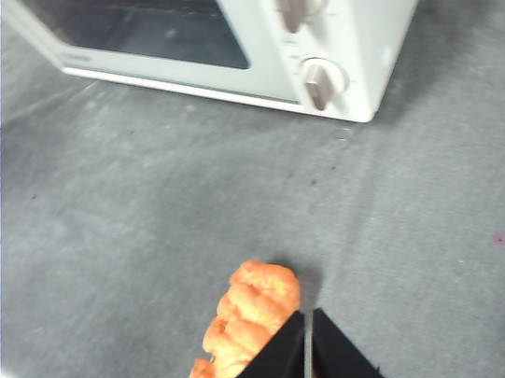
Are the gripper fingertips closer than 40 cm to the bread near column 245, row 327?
yes
